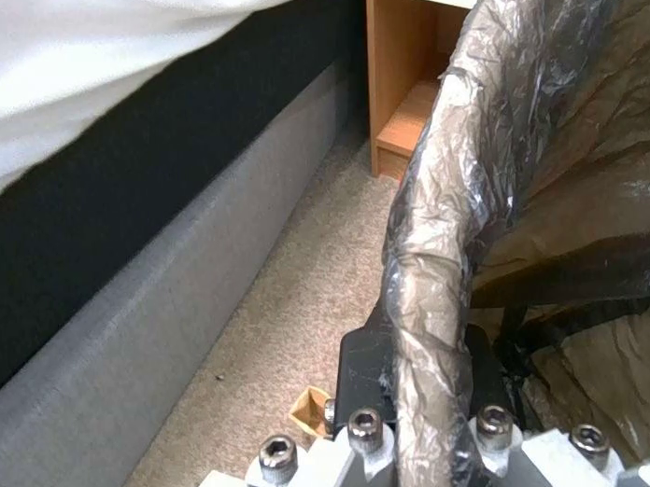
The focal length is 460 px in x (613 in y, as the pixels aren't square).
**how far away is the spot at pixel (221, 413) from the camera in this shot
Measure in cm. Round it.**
64 centimeters.

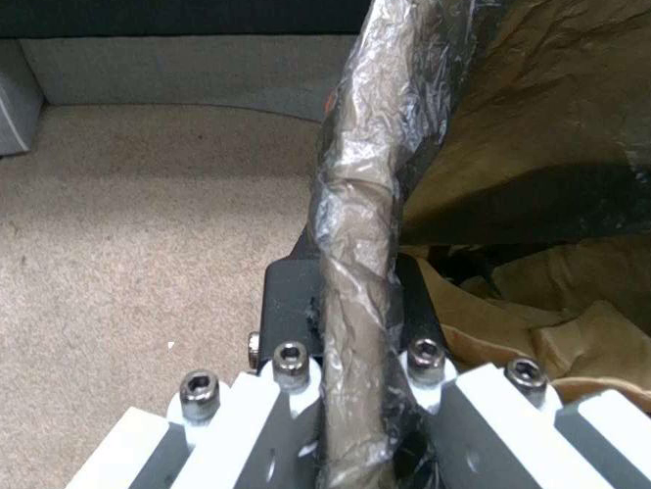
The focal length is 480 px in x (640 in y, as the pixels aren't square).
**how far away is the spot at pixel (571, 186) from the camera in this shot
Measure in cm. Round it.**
22 centimeters.

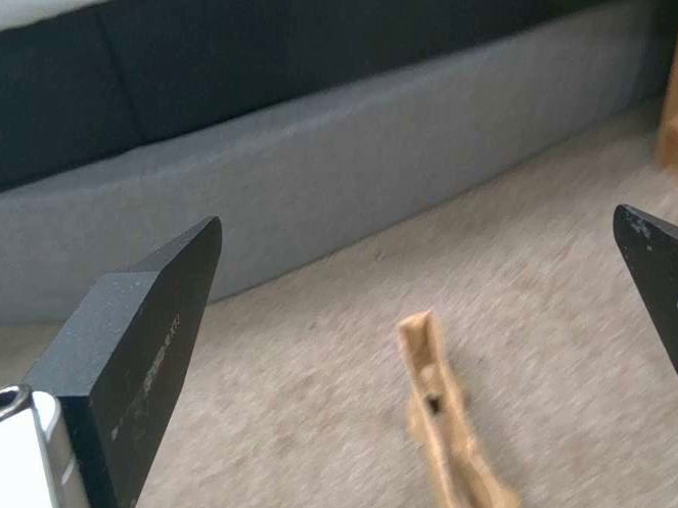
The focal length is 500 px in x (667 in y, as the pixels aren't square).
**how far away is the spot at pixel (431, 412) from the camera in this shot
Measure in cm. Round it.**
53 centimeters.

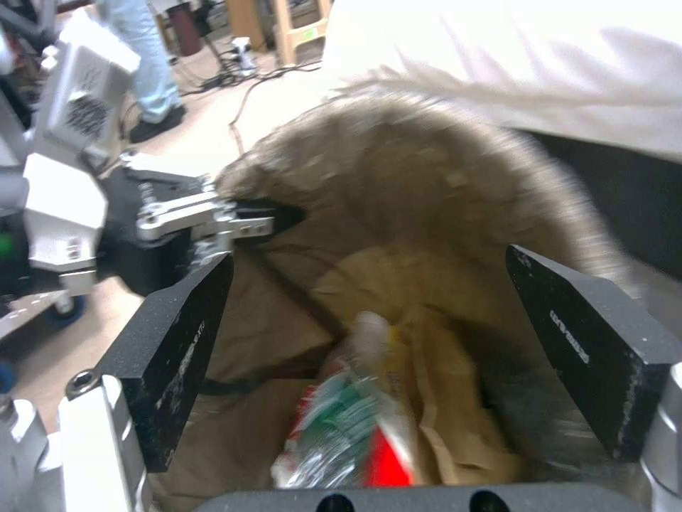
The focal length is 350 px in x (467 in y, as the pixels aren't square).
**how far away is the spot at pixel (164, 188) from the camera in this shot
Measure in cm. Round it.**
22 centimeters.

